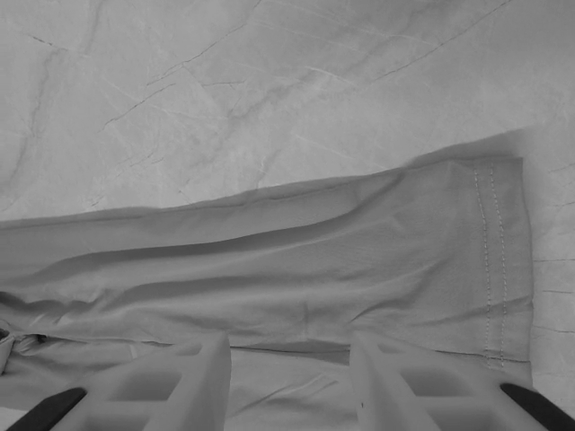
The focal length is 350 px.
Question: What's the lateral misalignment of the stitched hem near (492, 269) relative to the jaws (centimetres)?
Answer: 10.0 centimetres to the right, approximately.

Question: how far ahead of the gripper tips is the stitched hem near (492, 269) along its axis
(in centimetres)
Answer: 7.4 centimetres along the approach axis.

